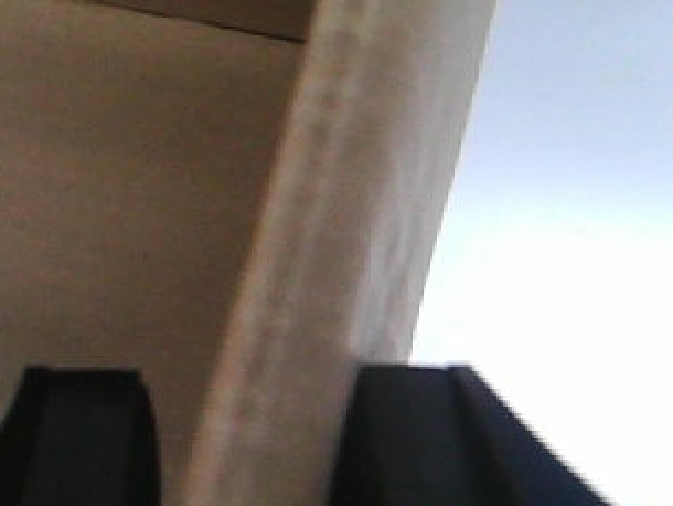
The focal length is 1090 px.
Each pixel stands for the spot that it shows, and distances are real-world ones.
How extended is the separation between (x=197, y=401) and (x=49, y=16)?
0.135m

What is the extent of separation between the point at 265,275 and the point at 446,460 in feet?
0.079

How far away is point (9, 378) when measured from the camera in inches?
12.57

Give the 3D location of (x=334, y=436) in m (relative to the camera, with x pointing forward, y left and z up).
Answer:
(0.095, 0.000, -0.015)

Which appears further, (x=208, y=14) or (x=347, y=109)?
(x=208, y=14)

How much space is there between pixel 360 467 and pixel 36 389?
3.2cm

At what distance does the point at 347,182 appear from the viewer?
83 mm

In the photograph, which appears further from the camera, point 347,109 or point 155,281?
point 155,281

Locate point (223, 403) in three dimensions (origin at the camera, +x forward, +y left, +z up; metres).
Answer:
(0.081, 0.008, -0.011)

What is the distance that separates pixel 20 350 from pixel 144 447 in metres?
0.239

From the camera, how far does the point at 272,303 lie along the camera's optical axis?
3.16 inches

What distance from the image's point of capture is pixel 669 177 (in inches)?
21.29

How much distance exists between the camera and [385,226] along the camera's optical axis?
0.320ft

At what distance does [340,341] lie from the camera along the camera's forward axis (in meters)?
0.089

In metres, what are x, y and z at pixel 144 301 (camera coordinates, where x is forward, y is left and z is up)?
(0.334, 0.059, -0.015)

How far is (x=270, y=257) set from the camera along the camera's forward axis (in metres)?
0.080

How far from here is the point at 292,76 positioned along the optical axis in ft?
1.177

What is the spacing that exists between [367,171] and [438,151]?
9.8 cm

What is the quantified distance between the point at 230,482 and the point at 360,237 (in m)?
0.021

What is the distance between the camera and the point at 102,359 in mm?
324

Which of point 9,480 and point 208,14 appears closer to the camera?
point 9,480
